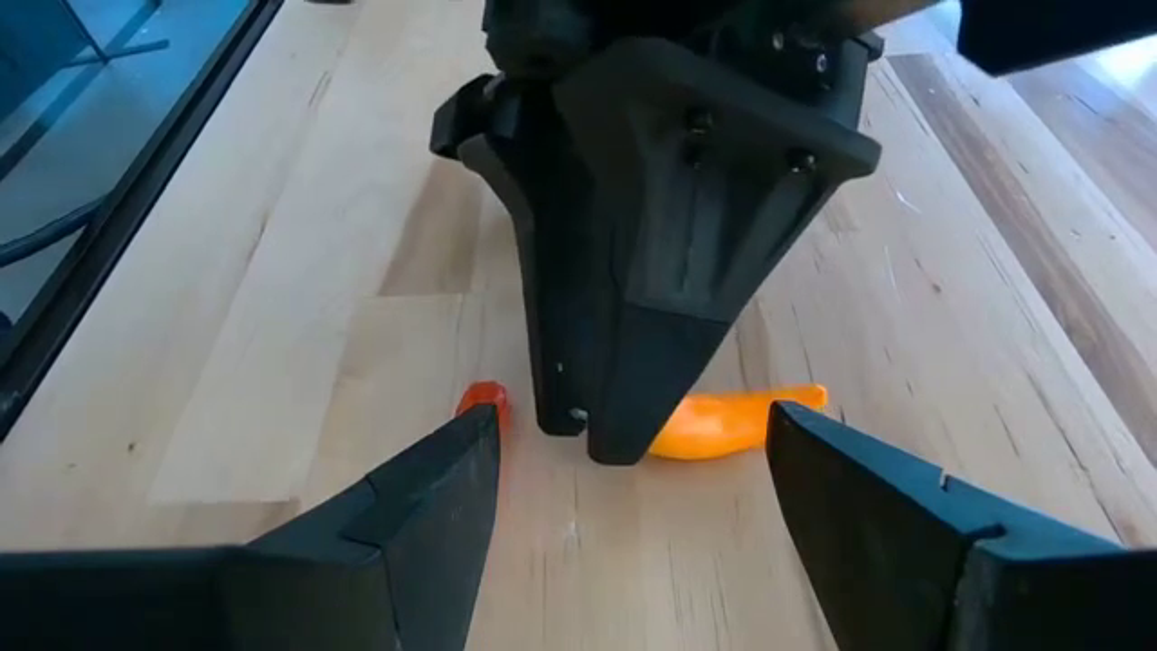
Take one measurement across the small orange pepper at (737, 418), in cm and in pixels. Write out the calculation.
Physical span ~ 1.5 cm
Edge pixels: (736, 393), (740, 450)
Span in the image = sqrt((740 - 736)**2 + (450 - 393)**2) = 57 px
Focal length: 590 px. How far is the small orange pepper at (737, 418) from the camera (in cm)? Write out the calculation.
Depth = focal length * physical span / span in the image = 590 * 1.5 / 57 = 15.5 cm
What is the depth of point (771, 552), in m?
0.140
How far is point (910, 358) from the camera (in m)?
0.170
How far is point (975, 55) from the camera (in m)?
0.093
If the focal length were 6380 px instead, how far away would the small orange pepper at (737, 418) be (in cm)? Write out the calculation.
Depth = focal length * physical span / span in the image = 6380 * 1.5 / 57 = 167.9 cm
